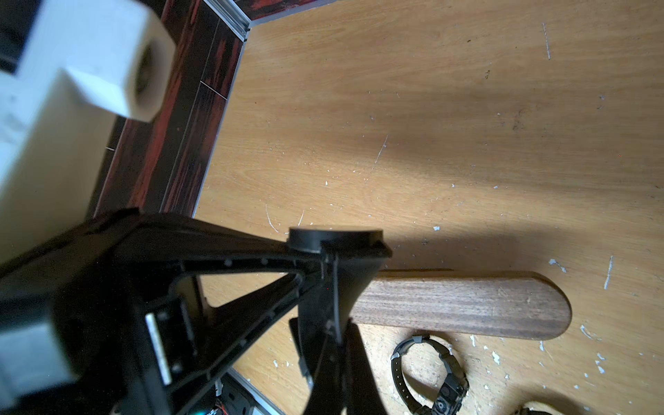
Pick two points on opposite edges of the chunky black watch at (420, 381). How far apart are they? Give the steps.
Actual size ≈ 8.0 cm
Edge pixels: (398, 393), (458, 362)
Apparent size = √((458 − 398)² + (393 − 362)²) = 68 px
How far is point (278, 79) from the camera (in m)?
0.525
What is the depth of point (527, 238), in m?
0.258
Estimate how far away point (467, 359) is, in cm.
26.4
